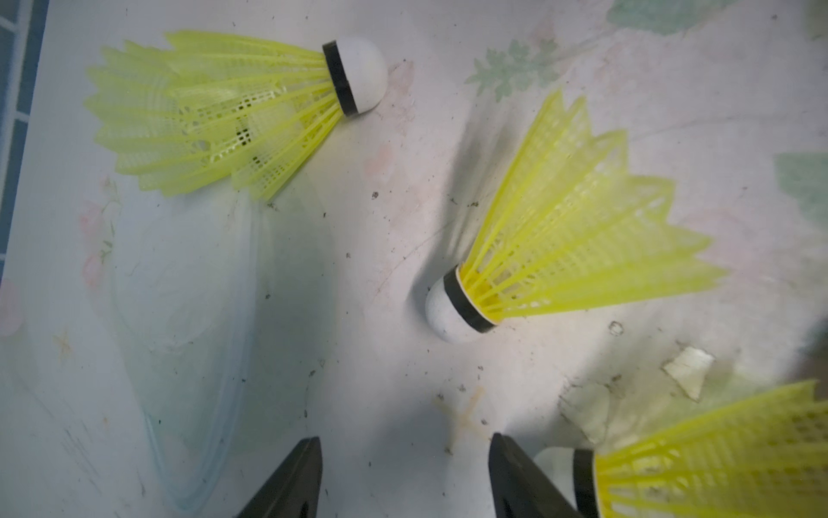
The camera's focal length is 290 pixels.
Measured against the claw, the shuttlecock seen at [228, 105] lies left.
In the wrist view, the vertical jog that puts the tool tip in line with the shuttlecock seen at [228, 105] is 93 millimetres up.
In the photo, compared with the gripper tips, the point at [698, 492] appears lower.
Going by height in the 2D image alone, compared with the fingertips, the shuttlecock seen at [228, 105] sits higher.
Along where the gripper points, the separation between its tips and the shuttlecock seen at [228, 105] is 77 millimetres.
